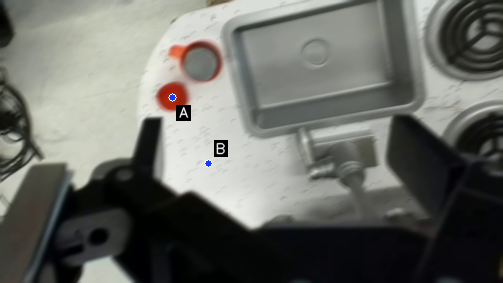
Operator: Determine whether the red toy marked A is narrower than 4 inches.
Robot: Yes.
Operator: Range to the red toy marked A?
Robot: 23.3 inches.
